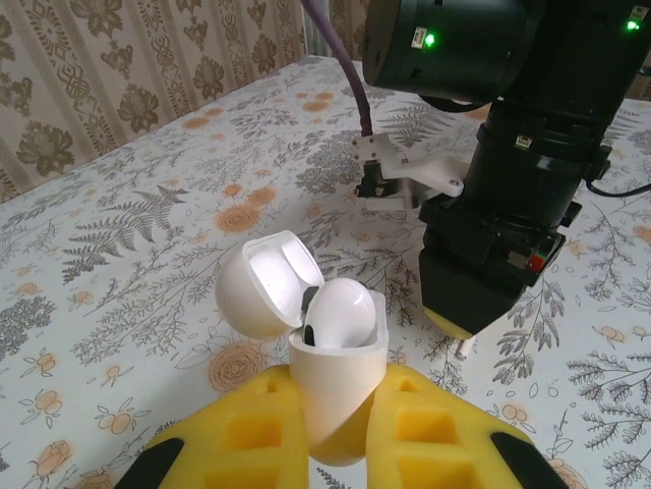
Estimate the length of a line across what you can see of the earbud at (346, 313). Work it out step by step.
Physical size ≈ 1.5 cm
Edge pixels: (306, 313), (375, 313)
Size in pixels = 375 - 306 = 69 px
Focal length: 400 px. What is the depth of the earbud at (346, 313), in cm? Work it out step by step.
Distance = focal length · physical size / size in pixels = 400 · 1.5 / 69 = 8.7 cm
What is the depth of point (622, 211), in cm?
36.6
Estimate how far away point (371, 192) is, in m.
0.263
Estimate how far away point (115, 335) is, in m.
0.301
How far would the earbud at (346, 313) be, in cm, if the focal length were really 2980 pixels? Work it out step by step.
Distance = focal length · physical size / size in pixels = 2980 · 1.5 / 69 = 64.8 cm
